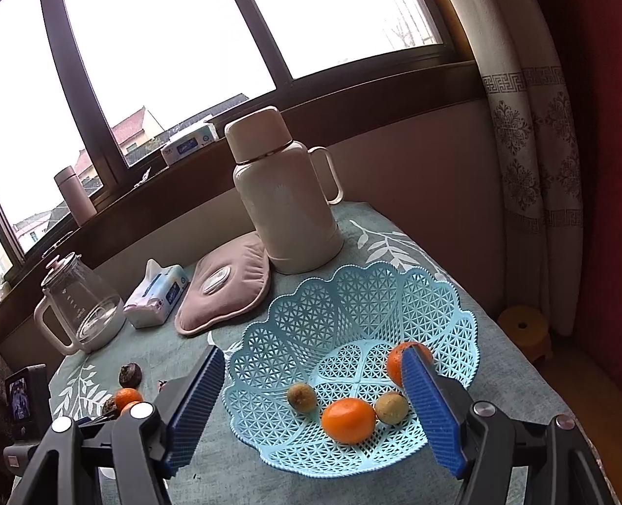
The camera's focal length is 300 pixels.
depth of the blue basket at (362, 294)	12.3 in
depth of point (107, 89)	24.6 in
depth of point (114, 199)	28.3 in
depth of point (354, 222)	21.1 in
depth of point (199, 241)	27.3 in
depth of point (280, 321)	12.3 in
